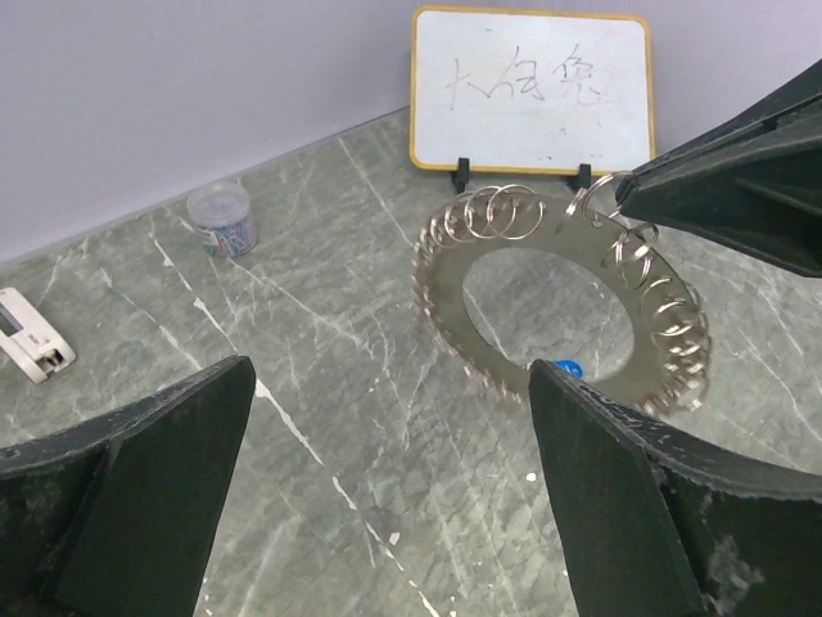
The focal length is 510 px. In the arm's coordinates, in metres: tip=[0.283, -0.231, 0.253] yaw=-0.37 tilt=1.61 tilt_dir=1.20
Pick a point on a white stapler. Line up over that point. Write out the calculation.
White stapler: at (32, 343)
Spot straight below the gripper: (397, 590)
Error right in the picture: about -0.307 m
Error up in the picture: about 0.167 m
Picture right, in the arm's axes = (cos(yaw), sin(yaw)) = (cos(-0.37), sin(-0.37)) = (0.932, -0.362)
Picture up, in the arm's axes = (-sin(yaw), cos(yaw)) = (0.362, 0.932)
Move = error right * picture right + error up * picture up = -0.307 * (0.932, -0.362) + 0.167 * (0.362, 0.932) = (-0.226, 0.267) m
New position = tip + move = (0.283, -0.231) + (-0.226, 0.267) = (0.057, 0.036) m
Length of the move = sqrt((-0.226)^2 + 0.267^2) = 0.350 m
Lined up to begin with (within 0.02 m)? 0.350 >= 0.02, so no
